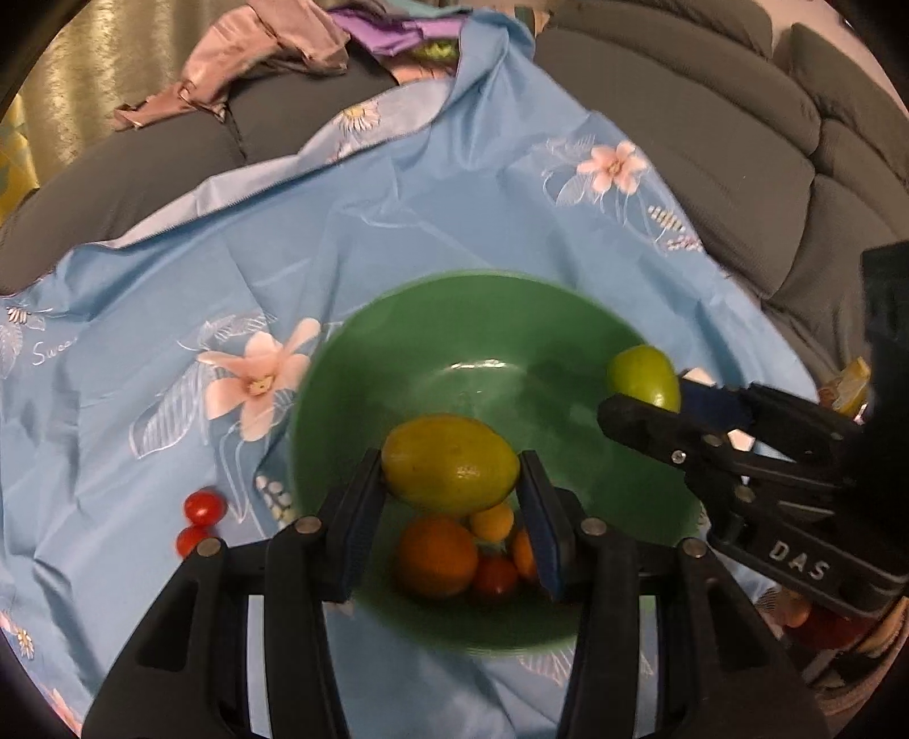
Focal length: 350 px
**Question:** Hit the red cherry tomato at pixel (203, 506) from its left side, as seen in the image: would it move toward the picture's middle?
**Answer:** yes

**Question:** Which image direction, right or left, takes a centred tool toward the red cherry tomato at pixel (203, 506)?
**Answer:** left

